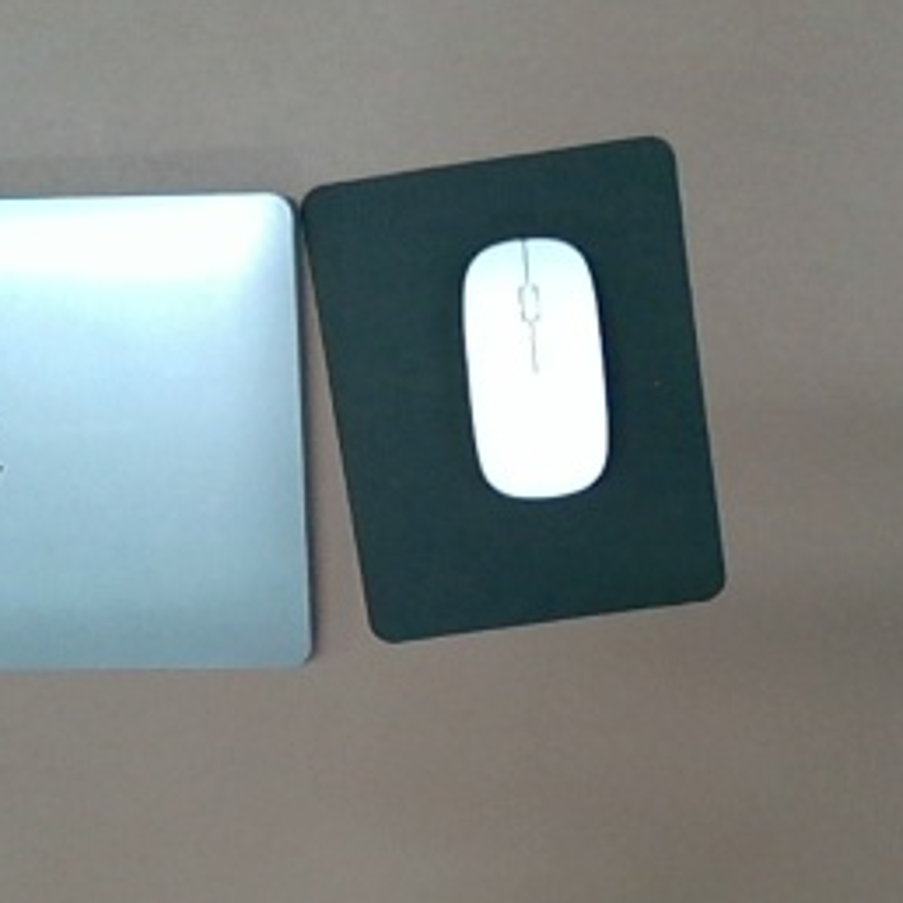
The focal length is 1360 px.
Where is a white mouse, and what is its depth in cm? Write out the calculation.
Location: (530, 288)
Opposite edges: (523, 239), (547, 500)
Size in the image = √((547 − 523)² + (500 − 239)²) = 262 px
Physical size ≈ 11.4 cm
Depth = focal length × physical size ÷ size in the image = 1360 × 11.4 ÷ 262 = 59.2 cm
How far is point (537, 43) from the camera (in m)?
0.582
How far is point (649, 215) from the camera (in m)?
0.594
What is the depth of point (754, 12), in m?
0.579
